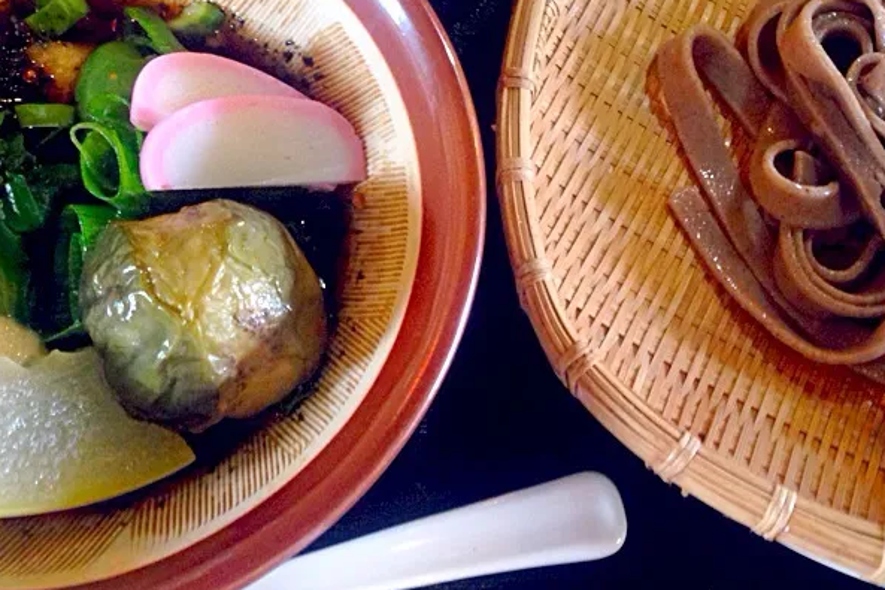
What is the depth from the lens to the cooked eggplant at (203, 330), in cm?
30.1
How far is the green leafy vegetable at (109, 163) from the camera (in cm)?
31.9
